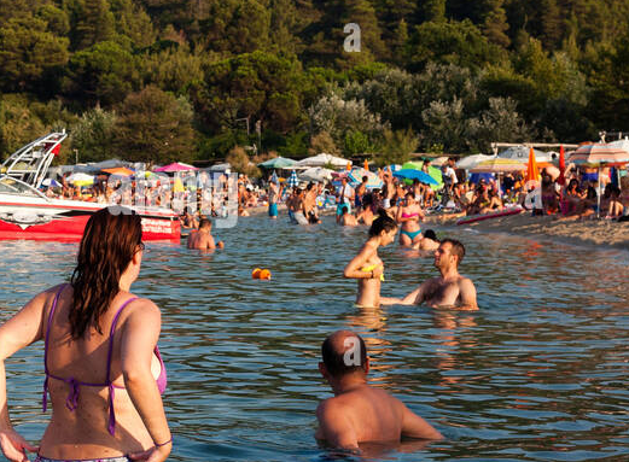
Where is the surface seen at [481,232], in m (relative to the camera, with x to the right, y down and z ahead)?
(5.52, 0.05, 45.60)

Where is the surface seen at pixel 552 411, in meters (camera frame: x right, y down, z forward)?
(1.91, 1.47, 11.07)

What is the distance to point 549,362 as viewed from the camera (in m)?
14.1

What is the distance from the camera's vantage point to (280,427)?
10242mm

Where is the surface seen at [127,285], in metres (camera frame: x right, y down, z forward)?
(-0.94, 0.27, 6.70)

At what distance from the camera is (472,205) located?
5567 cm

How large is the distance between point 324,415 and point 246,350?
235 inches

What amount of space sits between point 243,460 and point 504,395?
3.64 metres

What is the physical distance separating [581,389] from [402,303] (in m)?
6.62

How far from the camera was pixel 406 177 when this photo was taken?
61.8 metres

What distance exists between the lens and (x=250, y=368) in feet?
44.6

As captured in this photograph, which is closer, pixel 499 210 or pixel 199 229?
pixel 199 229

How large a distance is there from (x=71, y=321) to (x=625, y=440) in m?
4.81

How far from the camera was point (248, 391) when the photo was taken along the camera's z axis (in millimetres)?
12038

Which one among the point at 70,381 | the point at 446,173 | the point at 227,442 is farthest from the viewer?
the point at 446,173

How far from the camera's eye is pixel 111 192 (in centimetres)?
5443

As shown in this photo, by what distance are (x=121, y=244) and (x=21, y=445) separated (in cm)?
121

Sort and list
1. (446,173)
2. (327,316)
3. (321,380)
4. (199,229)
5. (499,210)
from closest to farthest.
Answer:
(321,380), (327,316), (199,229), (499,210), (446,173)

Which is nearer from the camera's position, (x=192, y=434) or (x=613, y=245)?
(x=192, y=434)

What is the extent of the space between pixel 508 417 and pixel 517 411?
0.30 meters

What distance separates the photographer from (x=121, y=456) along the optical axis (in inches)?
278

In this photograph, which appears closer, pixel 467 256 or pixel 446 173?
pixel 467 256

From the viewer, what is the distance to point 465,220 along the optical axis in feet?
169
